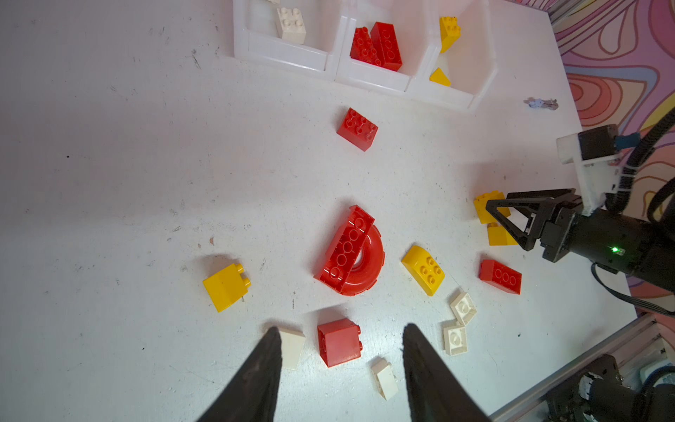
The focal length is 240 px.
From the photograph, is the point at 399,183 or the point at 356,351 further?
the point at 399,183

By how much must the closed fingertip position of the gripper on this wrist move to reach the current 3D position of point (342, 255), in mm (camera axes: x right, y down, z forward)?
(5, 3, 186)

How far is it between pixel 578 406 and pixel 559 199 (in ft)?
1.123

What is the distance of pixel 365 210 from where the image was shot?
322 mm

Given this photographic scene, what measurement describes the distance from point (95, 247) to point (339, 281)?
9.37 inches

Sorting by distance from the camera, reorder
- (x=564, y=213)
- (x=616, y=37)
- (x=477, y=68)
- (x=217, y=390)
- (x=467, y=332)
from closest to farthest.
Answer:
(x=217, y=390), (x=564, y=213), (x=467, y=332), (x=477, y=68), (x=616, y=37)

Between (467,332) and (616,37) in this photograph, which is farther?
(616,37)

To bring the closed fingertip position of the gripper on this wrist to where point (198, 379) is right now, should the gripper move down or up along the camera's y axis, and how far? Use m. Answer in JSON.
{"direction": "down", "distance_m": 0.106}

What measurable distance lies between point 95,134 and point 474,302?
1.665 ft

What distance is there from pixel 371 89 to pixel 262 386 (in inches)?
13.24

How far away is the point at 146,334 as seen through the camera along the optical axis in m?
0.221

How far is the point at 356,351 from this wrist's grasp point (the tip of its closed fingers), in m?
0.190

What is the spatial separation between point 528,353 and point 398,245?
0.946 ft

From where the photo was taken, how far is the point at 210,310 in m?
0.242

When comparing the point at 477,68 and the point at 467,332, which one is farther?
the point at 477,68

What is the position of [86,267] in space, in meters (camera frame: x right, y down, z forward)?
(-0.228, 0.051, 0.214)

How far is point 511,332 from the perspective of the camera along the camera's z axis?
377 millimetres

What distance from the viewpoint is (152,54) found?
0.262m

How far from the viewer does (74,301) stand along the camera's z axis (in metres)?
0.207

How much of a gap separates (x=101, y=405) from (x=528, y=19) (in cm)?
93.8

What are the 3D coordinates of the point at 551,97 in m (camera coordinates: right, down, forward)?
(0.482, -0.232, 0.534)

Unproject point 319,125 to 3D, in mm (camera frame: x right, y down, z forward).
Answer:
(-26, -104, 318)

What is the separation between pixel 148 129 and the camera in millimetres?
248

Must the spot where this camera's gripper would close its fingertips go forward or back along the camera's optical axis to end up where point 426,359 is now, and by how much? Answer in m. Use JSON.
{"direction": "back", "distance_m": 0.022}

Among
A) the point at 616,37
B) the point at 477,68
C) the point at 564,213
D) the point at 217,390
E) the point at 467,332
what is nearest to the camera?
the point at 217,390

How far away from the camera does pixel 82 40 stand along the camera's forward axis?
0.241 m

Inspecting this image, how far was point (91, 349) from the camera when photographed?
0.676 ft
